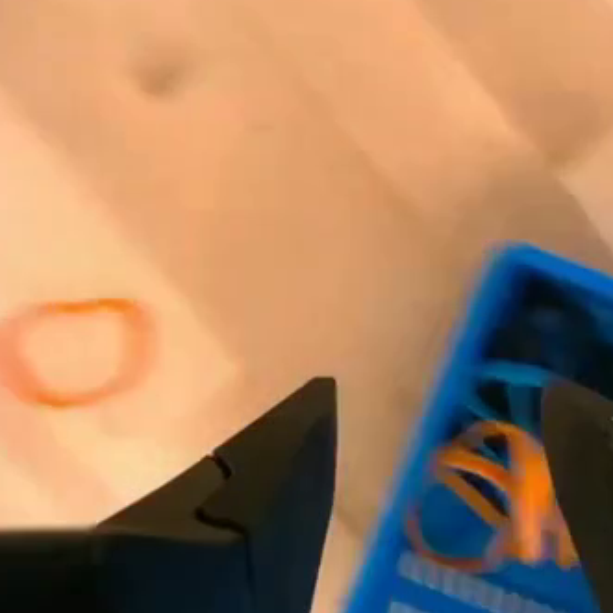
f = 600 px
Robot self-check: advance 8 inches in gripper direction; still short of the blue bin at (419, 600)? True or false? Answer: False
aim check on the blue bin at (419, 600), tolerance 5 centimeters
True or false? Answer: False
